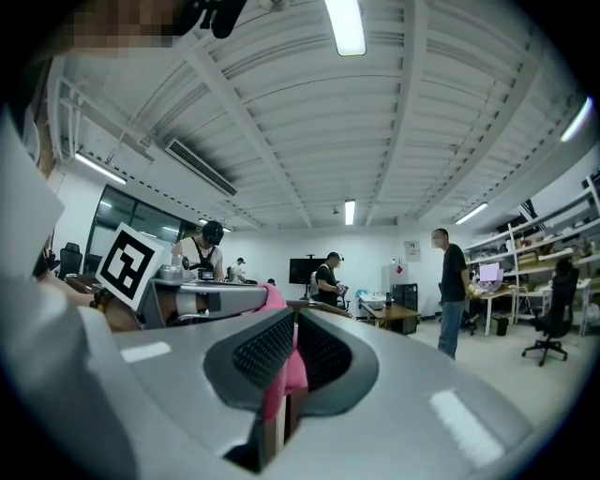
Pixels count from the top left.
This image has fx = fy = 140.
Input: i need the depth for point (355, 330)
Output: 0.069 m
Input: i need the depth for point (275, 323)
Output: 0.079 m
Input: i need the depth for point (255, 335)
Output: 0.064 m
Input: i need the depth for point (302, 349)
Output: 0.094 m
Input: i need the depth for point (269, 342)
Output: 0.073 m
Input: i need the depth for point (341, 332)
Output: 0.068 m
